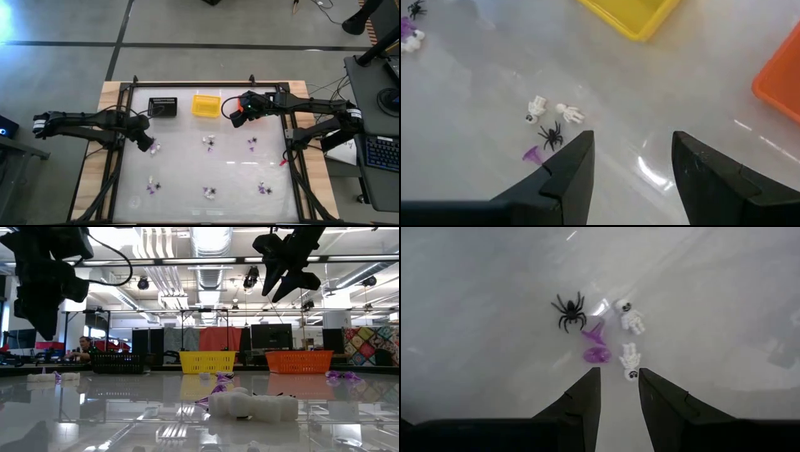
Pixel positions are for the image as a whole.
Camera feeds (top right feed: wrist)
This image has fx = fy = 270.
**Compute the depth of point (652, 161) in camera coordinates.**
Close to 27.7 cm.

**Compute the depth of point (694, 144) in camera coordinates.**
Close to 9.2 cm.

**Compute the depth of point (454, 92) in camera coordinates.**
Close to 37.7 cm.

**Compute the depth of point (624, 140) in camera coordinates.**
Close to 28.9 cm.

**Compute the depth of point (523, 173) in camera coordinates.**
Close to 32.9 cm.

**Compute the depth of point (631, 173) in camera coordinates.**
Close to 28.4 cm.

